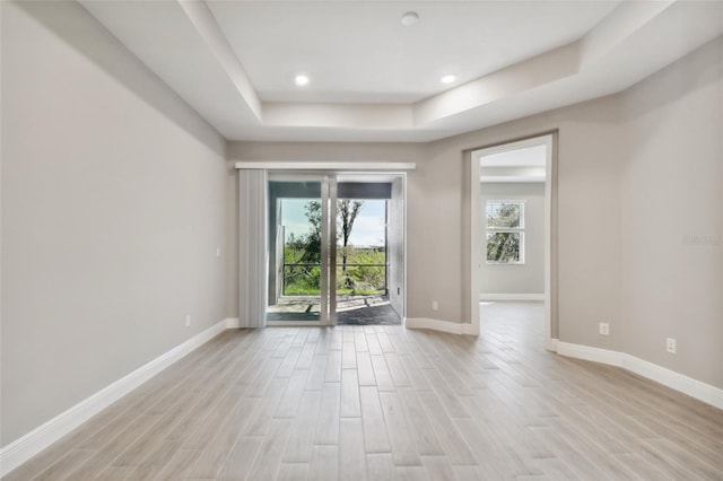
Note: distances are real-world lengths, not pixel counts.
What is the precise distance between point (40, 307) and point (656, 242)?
454 centimetres

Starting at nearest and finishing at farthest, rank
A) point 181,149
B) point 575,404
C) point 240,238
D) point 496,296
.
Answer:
1. point 575,404
2. point 181,149
3. point 240,238
4. point 496,296

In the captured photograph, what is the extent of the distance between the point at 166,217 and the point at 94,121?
1.08m

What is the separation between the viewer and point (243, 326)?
4.68 metres

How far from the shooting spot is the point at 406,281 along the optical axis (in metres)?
4.78

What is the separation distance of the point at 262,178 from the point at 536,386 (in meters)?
4.04

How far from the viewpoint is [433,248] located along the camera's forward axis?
467 cm

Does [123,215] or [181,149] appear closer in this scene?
[123,215]

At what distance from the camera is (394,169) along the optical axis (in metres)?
4.73

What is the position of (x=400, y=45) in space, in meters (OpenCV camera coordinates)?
(0.35, -1.74, 2.95)

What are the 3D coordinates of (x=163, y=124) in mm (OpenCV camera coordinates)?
(-1841, -1075, 3064)

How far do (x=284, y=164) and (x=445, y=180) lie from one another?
7.52ft

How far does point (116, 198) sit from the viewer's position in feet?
8.02

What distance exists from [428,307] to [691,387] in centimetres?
267

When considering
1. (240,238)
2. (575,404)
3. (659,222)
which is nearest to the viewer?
(575,404)

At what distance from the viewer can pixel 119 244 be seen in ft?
8.13

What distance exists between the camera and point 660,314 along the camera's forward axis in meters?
2.88

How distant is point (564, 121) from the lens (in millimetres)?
3588

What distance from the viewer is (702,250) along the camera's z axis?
2.55m

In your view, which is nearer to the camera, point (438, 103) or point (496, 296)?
point (438, 103)

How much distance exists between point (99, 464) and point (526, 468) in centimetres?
225

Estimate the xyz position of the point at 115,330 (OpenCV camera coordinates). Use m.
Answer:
(-1.83, 0.67, 2.46)

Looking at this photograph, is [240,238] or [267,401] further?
[240,238]
